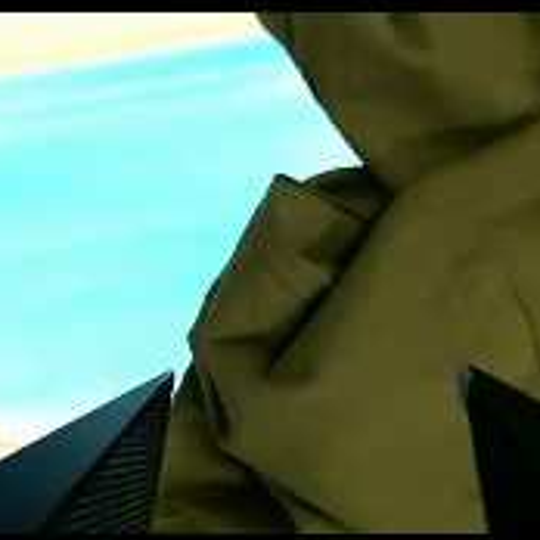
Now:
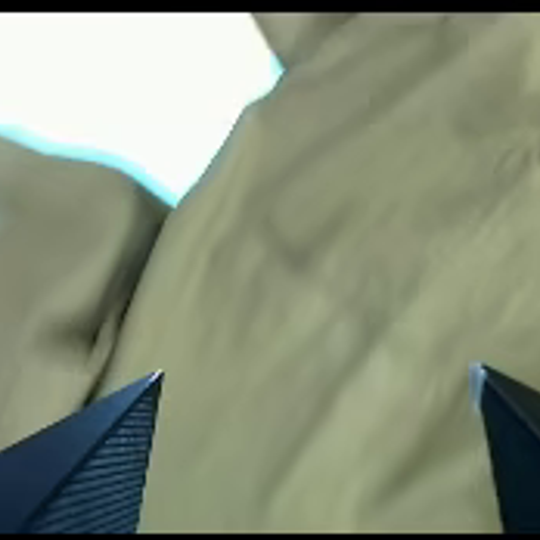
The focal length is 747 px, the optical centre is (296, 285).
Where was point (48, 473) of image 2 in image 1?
on the gripper
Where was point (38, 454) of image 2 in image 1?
on the gripper
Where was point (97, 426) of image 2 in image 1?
on the gripper
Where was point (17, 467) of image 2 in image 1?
on the gripper
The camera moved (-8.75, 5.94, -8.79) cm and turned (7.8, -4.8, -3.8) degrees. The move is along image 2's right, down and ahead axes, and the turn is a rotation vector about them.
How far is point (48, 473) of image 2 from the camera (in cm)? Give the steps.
In image 1: it moves with the camera, so can't triangulate
Estimated depth ≈ 8.4 cm
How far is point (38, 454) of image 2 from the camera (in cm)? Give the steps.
In image 1: it moves with the camera, so can't triangulate
Estimated depth ≈ 8.9 cm
